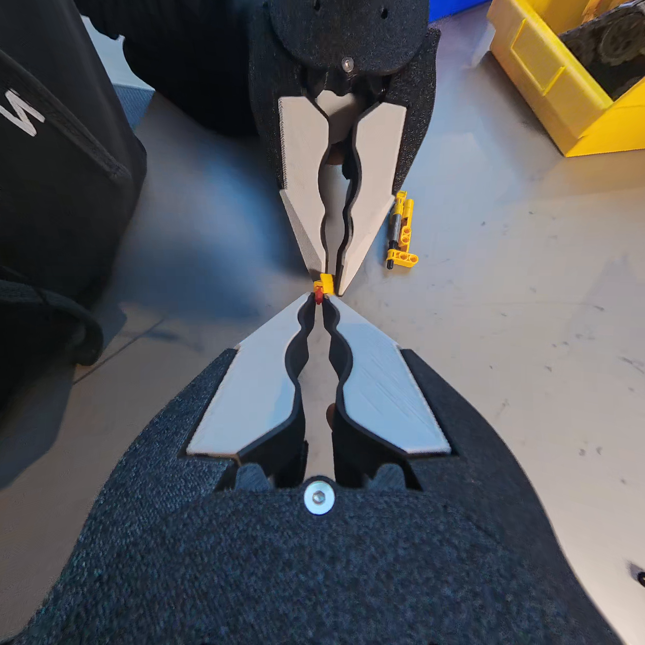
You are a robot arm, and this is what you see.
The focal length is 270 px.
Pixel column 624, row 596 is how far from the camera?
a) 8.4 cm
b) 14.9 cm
b) 14.9 cm
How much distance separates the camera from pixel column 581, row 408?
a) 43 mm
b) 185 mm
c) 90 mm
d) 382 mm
b) 185 mm
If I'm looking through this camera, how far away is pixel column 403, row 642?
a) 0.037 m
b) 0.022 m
a) 0.037 m
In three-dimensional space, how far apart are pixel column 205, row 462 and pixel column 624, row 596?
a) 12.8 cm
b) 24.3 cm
b) 24.3 cm
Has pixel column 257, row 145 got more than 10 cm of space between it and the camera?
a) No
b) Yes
b) Yes
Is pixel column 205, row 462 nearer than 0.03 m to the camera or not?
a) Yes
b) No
b) No
